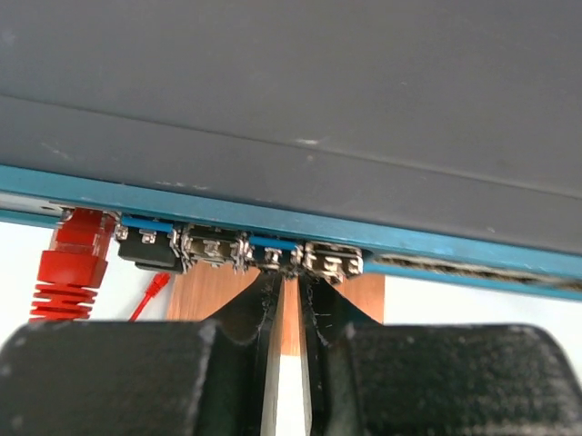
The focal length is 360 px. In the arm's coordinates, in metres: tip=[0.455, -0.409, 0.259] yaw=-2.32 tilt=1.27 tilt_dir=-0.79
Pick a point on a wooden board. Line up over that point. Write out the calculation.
Wooden board: pixel (193, 303)
Going straight down, the gripper lands at: (289, 262)
Error right in the picture: about -0.072 m
Error up in the picture: about 0.016 m (as if seen from straight overhead; perspective puts the point's pixel below the landing spot)
Picture right, in the arm's axes = (cos(yaw), sin(yaw)) = (cos(-2.32), sin(-2.32)) = (-0.681, -0.732)
Picture up, in the arm's axes = (-sin(yaw), cos(yaw)) = (0.732, -0.681)
Move = error right * picture right + error up * picture up = -0.072 * (-0.681, -0.732) + 0.016 * (0.732, -0.681) = (0.061, 0.042) m
Goal = tip + move = (0.455, -0.409) + (0.061, 0.042) = (0.516, -0.367) m
Distance to move = sqrt(0.061^2 + 0.042^2) = 0.074 m
Lined up already (within 0.02 m)? 0.074 >= 0.02, so no
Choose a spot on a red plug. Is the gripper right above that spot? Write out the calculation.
Red plug: pixel (158, 283)
Going straight down, the gripper lands at: (289, 262)
Error right in the picture: about -0.108 m
Error up in the picture: about 0.036 m (as if seen from straight overhead; perspective puts the point's pixel below the landing spot)
Picture right, in the arm's axes = (cos(yaw), sin(yaw)) = (cos(-2.32), sin(-2.32)) = (-0.681, -0.732)
Picture up, in the arm's axes = (-sin(yaw), cos(yaw)) = (0.732, -0.681)
Move = error right * picture right + error up * picture up = -0.108 * (-0.681, -0.732) + 0.036 * (0.732, -0.681) = (0.100, 0.055) m
Goal = tip + move = (0.455, -0.409) + (0.100, 0.055) = (0.555, -0.354) m
Distance to move = sqrt(0.100^2 + 0.055^2) = 0.114 m
Lined up (within 0.02 m)? 0.114 >= 0.02, so no
